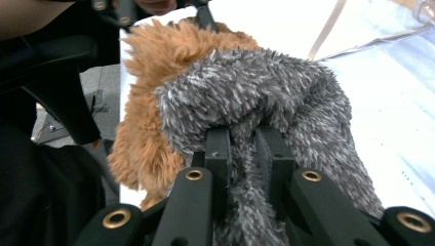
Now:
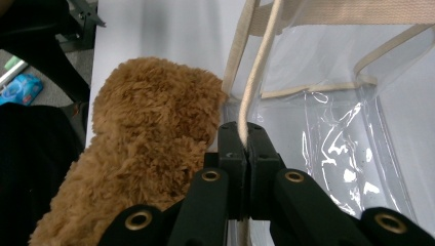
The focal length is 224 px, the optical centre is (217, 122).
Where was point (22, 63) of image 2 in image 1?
hidden
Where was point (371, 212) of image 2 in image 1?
on the gripper
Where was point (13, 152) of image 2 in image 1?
[34, 168]
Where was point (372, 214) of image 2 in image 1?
on the gripper
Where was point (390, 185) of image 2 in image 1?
out of view
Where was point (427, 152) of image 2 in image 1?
out of view
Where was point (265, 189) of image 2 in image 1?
on the gripper
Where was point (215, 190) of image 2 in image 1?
on the gripper
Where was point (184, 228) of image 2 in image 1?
on the gripper
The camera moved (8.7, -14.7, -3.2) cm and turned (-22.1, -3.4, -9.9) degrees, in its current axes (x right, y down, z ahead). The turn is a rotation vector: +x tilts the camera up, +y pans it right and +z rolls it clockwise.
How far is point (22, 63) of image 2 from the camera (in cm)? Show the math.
In image 1: hidden, so can't triangulate
Depth by eye: about 121.2 cm
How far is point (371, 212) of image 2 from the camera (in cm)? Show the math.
In image 1: it moves with the camera, so can't triangulate
Depth by eye: about 5.8 cm
